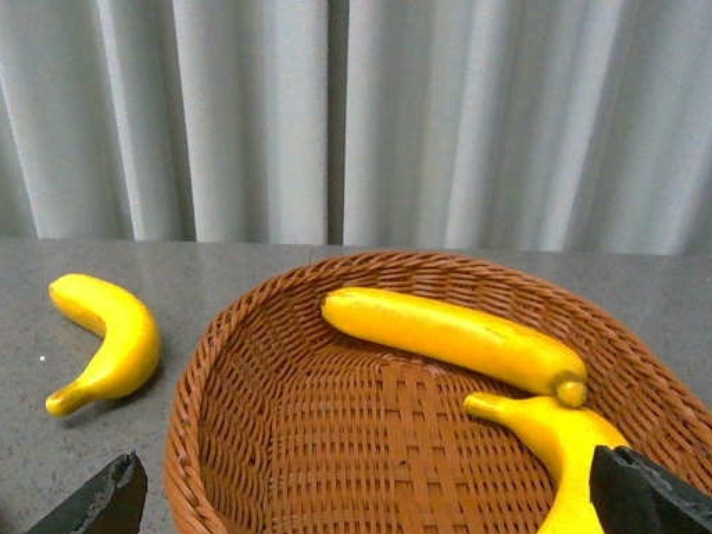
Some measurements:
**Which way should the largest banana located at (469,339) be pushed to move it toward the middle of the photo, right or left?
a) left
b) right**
a

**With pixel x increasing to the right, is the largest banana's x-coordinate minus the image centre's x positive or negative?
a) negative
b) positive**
b

